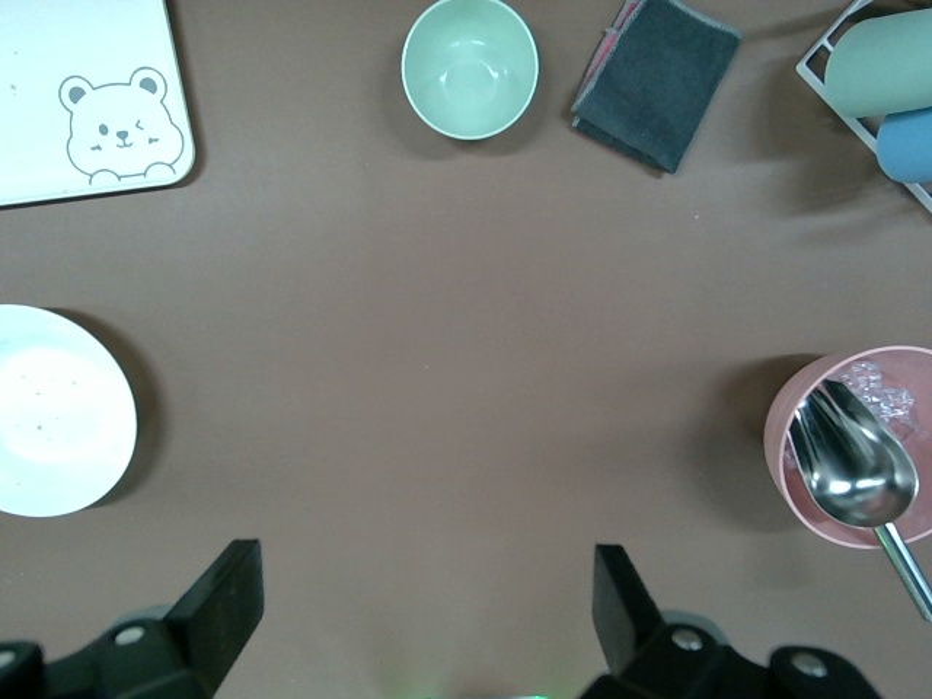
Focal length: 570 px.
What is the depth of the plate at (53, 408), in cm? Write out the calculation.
Real size ≈ 20.8 cm
Edge pixels: (69, 319), (69, 513)
Size in the image = 513 - 319 = 194 px
Distance = focal length * real size / size in the image = 570 * 20.8 / 194 = 61.1 cm
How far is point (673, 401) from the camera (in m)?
0.605
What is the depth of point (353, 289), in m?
0.581
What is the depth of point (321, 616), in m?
0.652
